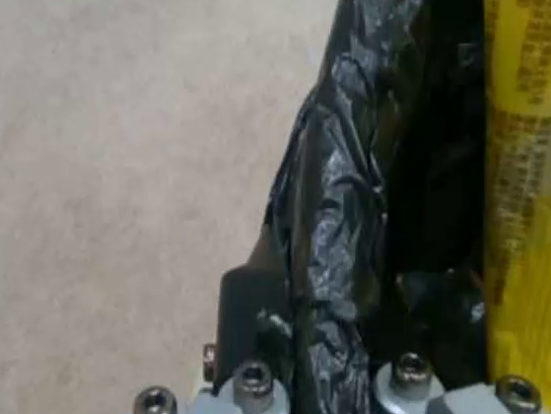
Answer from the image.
How much distance separates the camera from pixel x=70, y=352? (in mm) Answer in JSON.

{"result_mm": 462}

Could you work out the distance between pixel x=107, y=121 and pixel x=241, y=182? (in mm) Answer in JSON.

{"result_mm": 203}

How much distance lies between pixel x=70, y=352 and pixel x=173, y=337, point to point? (in mm) Answer in JSON.

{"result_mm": 107}

For pixel x=73, y=112 and pixel x=202, y=225, how much farther from the camera is the first? (in mm) Answer in JSON.

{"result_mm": 107}

Quick check: how far is pixel x=73, y=112 from pixel x=202, y=225? (in mm) Answer in JSON.

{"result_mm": 246}

Guess how far pixel x=173, y=337 is from the lens. (in mm) Answer in JSON.

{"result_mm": 465}

Distance of pixel x=241, y=182 from the lens? (in mm) Answer in JSON.

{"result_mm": 557}

Compute the depth of pixel x=107, y=121 in camera coordinates. (in mm) Answer in JSON.

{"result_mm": 624}

